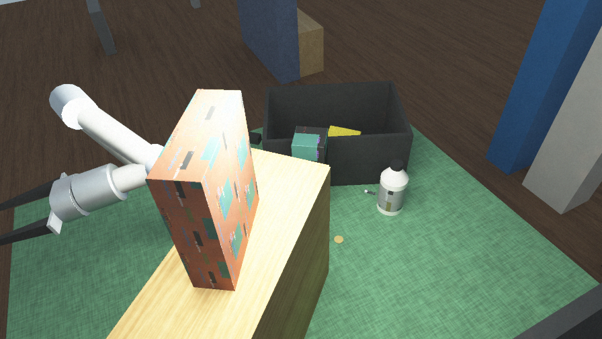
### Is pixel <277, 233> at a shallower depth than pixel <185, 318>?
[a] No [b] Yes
a

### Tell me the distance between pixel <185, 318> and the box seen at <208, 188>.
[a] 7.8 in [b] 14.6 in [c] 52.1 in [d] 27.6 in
a

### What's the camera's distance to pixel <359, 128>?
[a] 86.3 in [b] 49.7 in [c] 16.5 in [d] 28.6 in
b

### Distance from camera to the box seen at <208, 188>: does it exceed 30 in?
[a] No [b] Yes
a

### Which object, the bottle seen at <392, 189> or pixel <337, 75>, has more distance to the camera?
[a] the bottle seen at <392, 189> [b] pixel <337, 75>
b

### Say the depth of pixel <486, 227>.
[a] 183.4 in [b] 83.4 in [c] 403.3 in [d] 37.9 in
d

